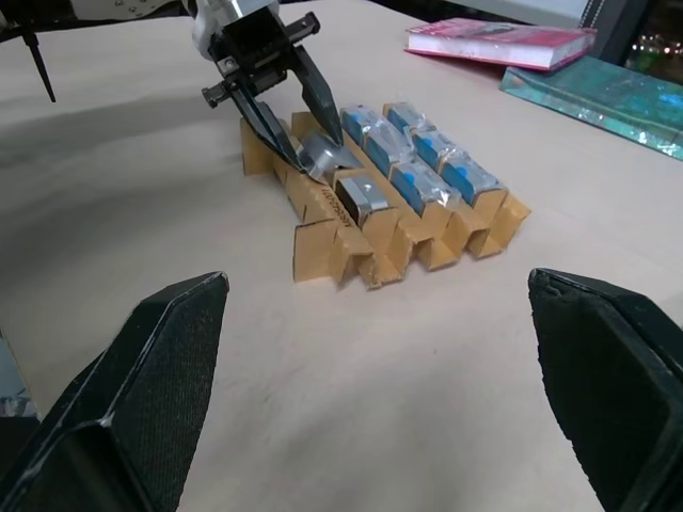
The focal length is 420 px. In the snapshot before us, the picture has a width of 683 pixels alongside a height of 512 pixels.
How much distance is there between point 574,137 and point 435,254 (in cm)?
32.3

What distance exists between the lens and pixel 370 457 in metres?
0.200

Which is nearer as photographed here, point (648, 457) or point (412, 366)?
point (648, 457)

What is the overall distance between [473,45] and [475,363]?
1.644 feet

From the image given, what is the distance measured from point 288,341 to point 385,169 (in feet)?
0.495

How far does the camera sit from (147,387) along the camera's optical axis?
2.49 inches

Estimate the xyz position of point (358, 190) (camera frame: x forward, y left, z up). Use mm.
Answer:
(285, -16, 43)

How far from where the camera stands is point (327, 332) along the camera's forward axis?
25.1 centimetres

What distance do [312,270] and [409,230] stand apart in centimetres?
6.8

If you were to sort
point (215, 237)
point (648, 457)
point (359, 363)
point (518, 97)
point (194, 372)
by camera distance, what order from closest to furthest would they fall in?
1. point (648, 457)
2. point (194, 372)
3. point (359, 363)
4. point (215, 237)
5. point (518, 97)

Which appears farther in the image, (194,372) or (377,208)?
(377,208)

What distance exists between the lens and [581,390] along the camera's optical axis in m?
0.077

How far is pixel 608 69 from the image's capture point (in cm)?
58.5

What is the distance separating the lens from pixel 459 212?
293 millimetres

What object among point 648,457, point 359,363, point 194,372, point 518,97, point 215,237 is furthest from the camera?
point 518,97

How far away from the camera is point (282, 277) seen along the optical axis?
280mm

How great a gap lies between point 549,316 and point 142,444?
8.1 centimetres

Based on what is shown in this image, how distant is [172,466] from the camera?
0.069 meters

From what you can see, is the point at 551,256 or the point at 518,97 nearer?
the point at 551,256

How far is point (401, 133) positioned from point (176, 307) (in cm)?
31.5

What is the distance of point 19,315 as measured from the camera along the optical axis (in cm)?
24.0

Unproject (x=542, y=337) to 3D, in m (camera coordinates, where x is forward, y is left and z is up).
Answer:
(0.093, -0.046, -0.018)

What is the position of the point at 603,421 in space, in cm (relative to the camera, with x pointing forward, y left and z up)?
(7.0, -4.5, -2.8)
